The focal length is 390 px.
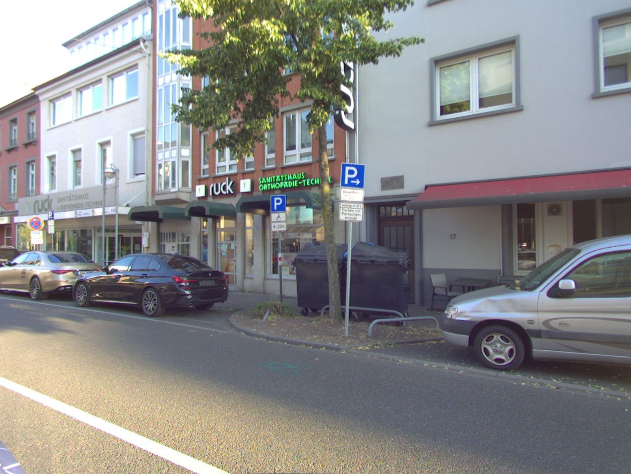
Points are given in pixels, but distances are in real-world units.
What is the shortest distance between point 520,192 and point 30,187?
966 inches

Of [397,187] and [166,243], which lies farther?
[166,243]

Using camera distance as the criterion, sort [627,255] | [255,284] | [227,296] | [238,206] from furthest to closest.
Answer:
1. [255,284]
2. [238,206]
3. [227,296]
4. [627,255]

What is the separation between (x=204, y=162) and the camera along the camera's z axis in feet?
48.1

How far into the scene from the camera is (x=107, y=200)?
15.3 meters

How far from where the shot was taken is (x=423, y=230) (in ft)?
33.6

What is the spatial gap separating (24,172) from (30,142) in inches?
71.1

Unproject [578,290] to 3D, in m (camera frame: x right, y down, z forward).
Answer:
(3.01, 0.60, 4.72)

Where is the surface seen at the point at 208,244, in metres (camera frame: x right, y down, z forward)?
(-3.83, 0.26, 13.90)

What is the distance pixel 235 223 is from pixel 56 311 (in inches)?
306

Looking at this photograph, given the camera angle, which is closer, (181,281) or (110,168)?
(181,281)

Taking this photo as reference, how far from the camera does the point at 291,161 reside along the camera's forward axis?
12.5 m

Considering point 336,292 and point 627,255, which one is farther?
point 336,292

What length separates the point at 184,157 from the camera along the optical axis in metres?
14.5

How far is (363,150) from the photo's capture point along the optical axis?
36.6ft

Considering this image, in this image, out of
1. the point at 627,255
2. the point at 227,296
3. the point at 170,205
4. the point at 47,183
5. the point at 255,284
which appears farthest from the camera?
the point at 47,183

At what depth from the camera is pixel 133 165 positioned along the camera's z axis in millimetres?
16728

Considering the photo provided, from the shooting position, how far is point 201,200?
14.3 meters

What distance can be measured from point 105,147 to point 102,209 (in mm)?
5000

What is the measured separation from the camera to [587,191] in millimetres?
6960

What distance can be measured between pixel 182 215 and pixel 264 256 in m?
3.73

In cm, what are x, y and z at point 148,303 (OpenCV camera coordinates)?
(-381, 147, 872)

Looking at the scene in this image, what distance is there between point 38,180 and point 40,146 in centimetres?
179
